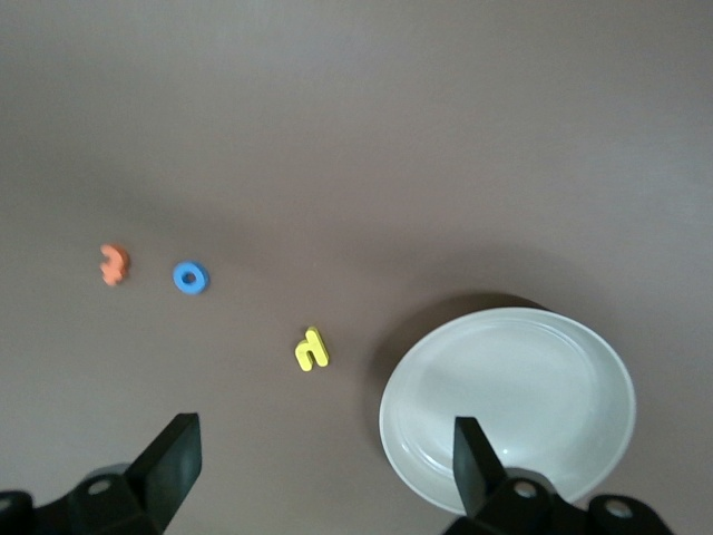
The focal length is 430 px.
can u tell if the plate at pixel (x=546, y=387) is left or right of gripper Answer: right
Tell me the along-axis distance from the gripper's tips to the plate. Use meters. Roughly is fine. Answer: 0.18
